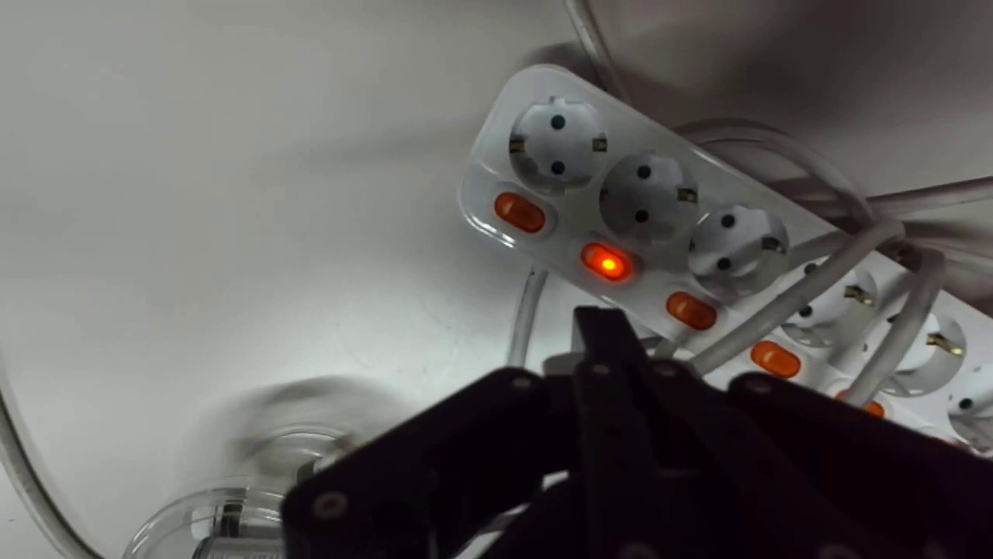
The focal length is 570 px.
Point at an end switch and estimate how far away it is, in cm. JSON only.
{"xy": [520, 212], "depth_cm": 24.3}
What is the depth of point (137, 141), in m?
0.282
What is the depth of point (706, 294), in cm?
24.0
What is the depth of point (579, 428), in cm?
10.0
